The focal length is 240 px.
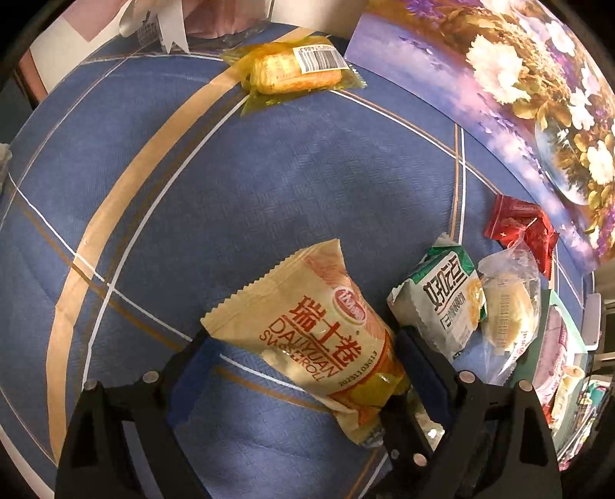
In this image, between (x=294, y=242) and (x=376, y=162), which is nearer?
(x=294, y=242)

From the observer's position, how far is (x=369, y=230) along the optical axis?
0.14 meters

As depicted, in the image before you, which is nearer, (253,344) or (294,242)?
(253,344)

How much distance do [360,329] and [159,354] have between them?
0.344ft

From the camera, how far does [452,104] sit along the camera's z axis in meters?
0.18

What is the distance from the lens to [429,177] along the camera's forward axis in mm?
163

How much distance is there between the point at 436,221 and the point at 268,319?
5.48 inches

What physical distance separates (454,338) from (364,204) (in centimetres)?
9.7

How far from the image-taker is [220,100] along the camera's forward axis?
146 millimetres

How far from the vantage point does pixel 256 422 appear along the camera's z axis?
10.4 centimetres

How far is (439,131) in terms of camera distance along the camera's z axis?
0.18 m

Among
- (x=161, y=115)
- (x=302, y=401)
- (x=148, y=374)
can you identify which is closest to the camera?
(x=148, y=374)

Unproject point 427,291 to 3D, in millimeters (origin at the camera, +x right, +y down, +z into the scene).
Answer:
(58, 14, 102)

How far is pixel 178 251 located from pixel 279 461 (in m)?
0.14

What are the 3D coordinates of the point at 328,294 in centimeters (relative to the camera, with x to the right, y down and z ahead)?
(0.8, 1.2, 8.7)

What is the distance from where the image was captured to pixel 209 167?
132 mm

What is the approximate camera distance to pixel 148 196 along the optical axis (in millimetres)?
121
